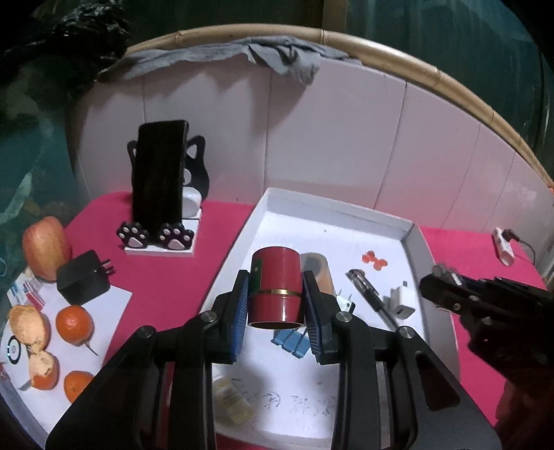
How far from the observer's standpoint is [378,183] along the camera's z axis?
1.054 feet

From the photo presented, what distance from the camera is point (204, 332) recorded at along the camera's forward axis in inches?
2.72

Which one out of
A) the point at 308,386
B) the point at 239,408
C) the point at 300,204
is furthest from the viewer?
the point at 300,204

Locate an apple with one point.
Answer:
(45, 248)

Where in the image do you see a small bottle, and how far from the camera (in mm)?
(232, 403), 118 mm

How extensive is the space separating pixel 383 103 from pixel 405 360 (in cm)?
31.6

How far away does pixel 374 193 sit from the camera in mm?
332

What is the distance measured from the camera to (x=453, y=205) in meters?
0.331

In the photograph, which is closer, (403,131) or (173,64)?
(173,64)

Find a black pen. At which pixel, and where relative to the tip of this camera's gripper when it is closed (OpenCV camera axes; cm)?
(370, 297), offset (11.3, 4.7, 9.1)

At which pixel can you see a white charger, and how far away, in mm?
[401,303], 192 mm

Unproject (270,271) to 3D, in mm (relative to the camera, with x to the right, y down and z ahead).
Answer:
(-2, 22, 104)

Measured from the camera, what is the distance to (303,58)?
0.656ft

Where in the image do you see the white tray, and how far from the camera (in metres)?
(332, 213), 0.323 metres

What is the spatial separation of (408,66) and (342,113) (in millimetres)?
165

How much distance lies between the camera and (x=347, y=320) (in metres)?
0.074

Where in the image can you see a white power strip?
[503, 244]

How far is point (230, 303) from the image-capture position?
0.086m

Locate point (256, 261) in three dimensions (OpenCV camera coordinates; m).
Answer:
(-0.010, 0.018, 0.111)

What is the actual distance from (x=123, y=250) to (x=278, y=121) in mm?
281

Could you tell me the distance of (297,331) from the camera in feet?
0.620

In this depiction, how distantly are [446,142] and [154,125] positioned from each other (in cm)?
45.9

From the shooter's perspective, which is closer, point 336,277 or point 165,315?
point 165,315
